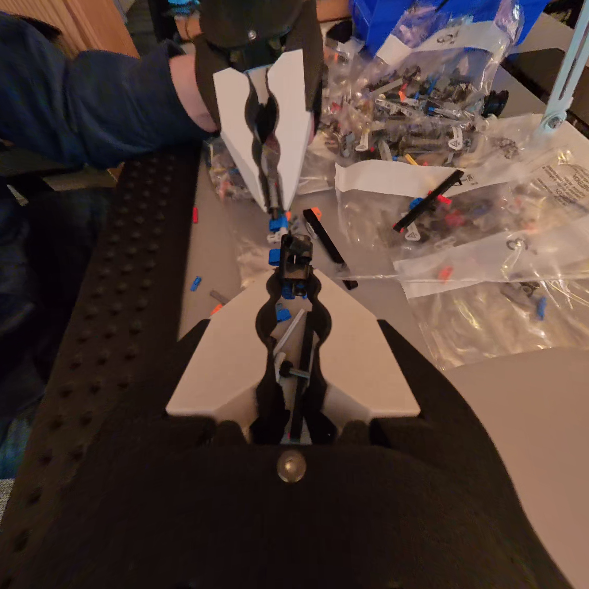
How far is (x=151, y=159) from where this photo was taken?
0.325 meters

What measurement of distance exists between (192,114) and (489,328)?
1.219 feet

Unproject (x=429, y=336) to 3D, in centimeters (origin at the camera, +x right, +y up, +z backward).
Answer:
(11.5, -3.6, -21.0)

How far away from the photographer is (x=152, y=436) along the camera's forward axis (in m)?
0.058

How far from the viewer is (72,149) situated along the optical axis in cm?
29.9

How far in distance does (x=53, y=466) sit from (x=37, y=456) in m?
0.017

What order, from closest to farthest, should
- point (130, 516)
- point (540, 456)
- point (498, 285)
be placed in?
point (130, 516) → point (540, 456) → point (498, 285)

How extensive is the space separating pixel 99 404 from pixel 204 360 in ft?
0.555

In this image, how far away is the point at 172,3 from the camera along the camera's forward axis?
1.917ft

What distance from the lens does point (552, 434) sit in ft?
0.563

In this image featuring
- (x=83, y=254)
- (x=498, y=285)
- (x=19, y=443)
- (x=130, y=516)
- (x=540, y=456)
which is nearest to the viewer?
(x=130, y=516)

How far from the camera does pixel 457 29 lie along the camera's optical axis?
13.40 inches

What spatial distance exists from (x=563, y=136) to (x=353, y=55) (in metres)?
0.337

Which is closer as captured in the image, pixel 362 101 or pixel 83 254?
pixel 362 101

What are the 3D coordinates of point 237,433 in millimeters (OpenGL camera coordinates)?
(-13, -32, -58)

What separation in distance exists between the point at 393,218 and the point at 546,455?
0.222 m

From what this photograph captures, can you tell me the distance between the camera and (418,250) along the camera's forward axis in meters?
0.248

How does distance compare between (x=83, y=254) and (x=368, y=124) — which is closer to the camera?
(x=368, y=124)

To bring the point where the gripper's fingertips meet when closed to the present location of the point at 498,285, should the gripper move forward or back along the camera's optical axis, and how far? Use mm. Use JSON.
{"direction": "forward", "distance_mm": 72}

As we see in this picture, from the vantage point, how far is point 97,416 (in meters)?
0.179

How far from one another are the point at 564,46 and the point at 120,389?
0.815 meters

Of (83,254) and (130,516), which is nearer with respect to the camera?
(130,516)

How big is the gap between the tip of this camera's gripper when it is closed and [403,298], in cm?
12.8

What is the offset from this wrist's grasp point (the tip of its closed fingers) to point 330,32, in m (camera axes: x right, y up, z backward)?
(0.070, 0.495, -0.328)

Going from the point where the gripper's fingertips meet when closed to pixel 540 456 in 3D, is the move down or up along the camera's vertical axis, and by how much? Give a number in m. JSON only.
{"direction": "down", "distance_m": 0.124}

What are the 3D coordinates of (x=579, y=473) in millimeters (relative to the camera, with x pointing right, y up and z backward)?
(185, -116, -161)

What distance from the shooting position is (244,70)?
18.3 cm
